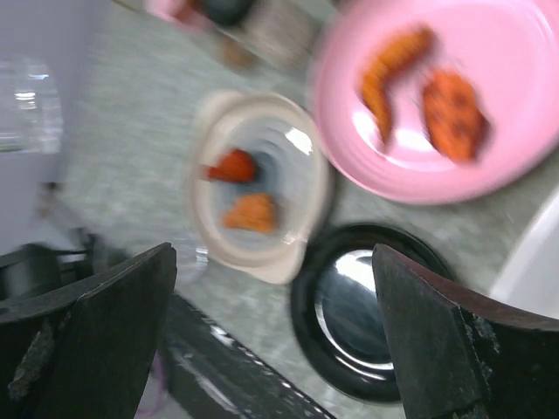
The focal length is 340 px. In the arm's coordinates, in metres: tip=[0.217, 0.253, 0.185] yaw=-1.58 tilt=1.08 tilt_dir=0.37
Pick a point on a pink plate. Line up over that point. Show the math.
Pink plate: at (511, 78)
Spot straight below the gripper: (397, 243)
Error right in the image ≈ 0.088 m
Error up in the image ≈ 0.120 m
Image right, in the arm's axes = (cos(yaw), sin(yaw)) = (cos(-1.58), sin(-1.58)) = (-0.009, -1.000)
Image up, in the arm's axes = (-sin(yaw), cos(yaw)) = (1.000, -0.009)
Move = error right × image right + error up × image up = 0.088 × (-0.009, -1.000) + 0.120 × (1.000, -0.009) = (0.119, -0.089) m
Goal = tip + move = (0.217, 0.253) + (0.119, -0.089) = (0.336, 0.164) m
Length of the move = √(0.119² + (-0.089)²) = 0.149 m
Lined up before the move (within 0.02 m)? 0.149 ≥ 0.02, so no
